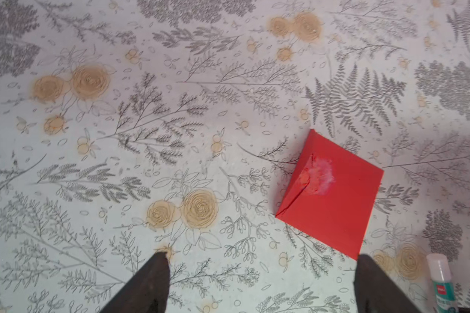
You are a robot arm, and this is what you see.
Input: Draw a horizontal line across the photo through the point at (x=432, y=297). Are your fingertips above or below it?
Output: In the photo, the fingertips are above the point at (x=432, y=297).
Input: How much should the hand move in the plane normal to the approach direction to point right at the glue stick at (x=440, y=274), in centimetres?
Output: It's 19.7 cm right and 18.9 cm down.
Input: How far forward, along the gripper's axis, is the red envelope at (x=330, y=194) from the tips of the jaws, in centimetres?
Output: 15.9 cm or so.
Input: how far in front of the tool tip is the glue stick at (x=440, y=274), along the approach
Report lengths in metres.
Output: 0.119 m.
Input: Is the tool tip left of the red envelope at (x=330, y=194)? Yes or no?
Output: yes
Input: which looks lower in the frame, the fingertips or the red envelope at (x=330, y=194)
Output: In the frame, the fingertips appear lower than the red envelope at (x=330, y=194).
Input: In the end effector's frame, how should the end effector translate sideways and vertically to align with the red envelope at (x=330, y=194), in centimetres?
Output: It's 7.2 cm right and 11.5 cm down.
